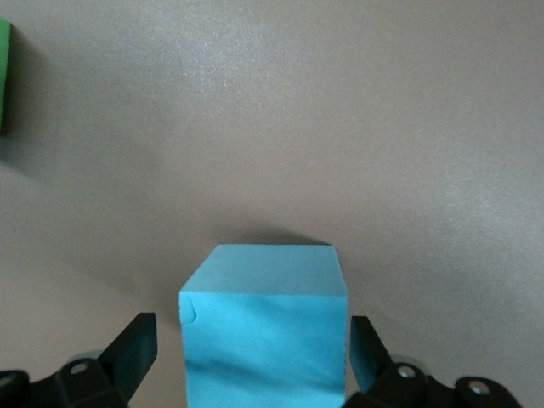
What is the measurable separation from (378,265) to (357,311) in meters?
0.028

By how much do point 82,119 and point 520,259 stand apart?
9.40 inches

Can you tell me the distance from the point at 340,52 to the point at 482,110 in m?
0.073

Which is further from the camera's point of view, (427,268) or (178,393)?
(178,393)

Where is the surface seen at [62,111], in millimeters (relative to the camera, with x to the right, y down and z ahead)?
(-113, -51, 175)

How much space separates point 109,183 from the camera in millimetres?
179

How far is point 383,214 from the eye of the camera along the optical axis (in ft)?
0.551

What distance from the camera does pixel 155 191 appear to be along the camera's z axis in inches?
6.98

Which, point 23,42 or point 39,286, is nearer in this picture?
point 23,42

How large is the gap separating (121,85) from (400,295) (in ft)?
0.600

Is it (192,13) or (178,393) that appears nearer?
(192,13)

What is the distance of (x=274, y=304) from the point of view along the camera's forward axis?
0.386ft

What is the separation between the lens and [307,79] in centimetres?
16.0

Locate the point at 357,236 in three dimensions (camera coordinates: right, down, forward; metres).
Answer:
(0.043, 0.015, 0.171)

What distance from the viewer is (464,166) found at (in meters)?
0.160

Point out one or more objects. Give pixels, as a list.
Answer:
- green cube (4,76)

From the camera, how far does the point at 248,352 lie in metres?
0.121

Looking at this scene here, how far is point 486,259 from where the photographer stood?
167mm
